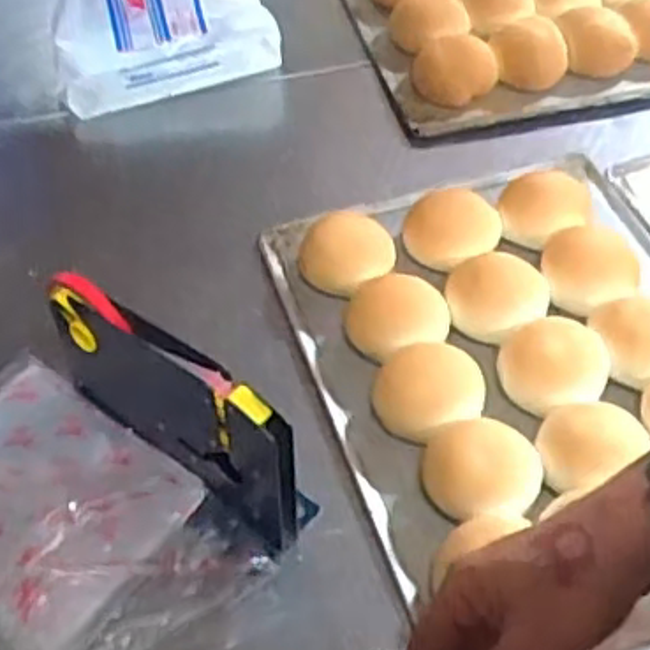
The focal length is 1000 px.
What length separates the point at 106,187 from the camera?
3.155 ft

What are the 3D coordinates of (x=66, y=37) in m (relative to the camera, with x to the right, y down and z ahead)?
(-0.274, -0.303, 1.052)

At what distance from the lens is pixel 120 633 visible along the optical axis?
25.74 inches

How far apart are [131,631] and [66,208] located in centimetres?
42.0

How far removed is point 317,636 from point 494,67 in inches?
24.38

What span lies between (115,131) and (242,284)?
23.8cm

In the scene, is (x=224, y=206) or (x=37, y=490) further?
(x=224, y=206)

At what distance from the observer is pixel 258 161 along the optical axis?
1003mm

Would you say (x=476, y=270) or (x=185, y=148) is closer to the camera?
(x=476, y=270)

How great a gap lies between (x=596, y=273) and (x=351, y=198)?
10.10 inches

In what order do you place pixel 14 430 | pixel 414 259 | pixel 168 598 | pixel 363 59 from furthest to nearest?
1. pixel 363 59
2. pixel 414 259
3. pixel 14 430
4. pixel 168 598

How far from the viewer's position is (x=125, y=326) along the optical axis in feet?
2.152

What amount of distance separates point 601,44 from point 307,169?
12.93 inches

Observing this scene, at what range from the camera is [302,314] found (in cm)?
84.0

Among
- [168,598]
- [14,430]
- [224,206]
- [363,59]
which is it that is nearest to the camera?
[168,598]

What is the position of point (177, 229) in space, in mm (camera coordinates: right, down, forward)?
(-140, -90, 944)

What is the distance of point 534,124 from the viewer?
0.987 metres

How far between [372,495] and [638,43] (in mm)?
573

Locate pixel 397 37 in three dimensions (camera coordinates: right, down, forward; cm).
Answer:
(7.7, -30.8, 106.2)

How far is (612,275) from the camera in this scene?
0.823 metres

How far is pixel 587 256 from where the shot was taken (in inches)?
32.38

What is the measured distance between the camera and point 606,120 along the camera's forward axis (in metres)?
0.989

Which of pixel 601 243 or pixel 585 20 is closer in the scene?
pixel 601 243
